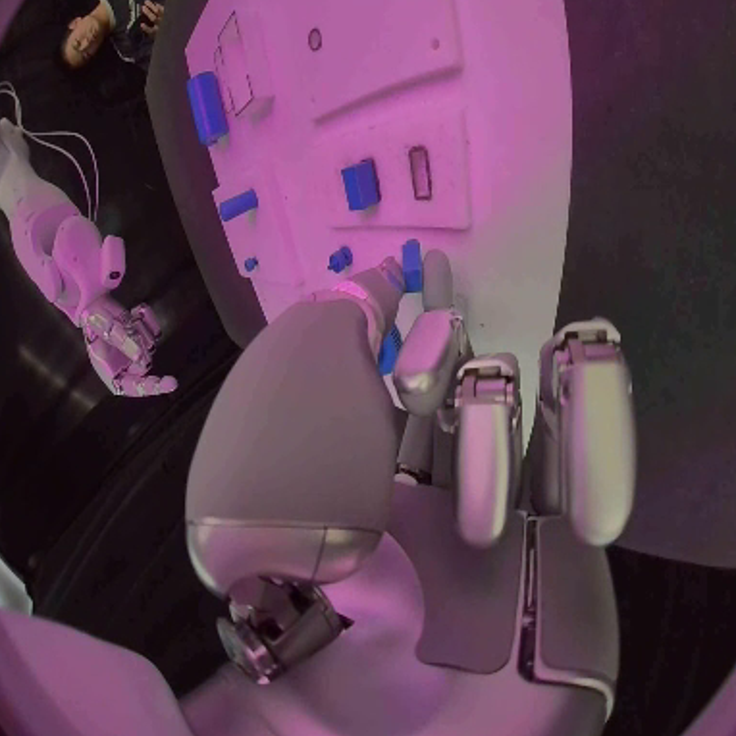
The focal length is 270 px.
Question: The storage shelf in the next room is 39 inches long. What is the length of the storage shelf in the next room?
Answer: 39 inches

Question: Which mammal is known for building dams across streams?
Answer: The beaver is known for building dams across streams.

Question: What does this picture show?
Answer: A close-up robotic hand reaches over a pink-lit table with blue parts on it, while another robot arm and a person are visible off to the left.

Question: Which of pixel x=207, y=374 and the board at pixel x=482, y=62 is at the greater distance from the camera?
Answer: Pixel x=207, y=374.

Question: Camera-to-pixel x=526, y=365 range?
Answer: I'd say 15.2 centimeters.

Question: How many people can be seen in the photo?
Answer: One

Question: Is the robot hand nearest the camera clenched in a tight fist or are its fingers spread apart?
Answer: Fingers spread apart

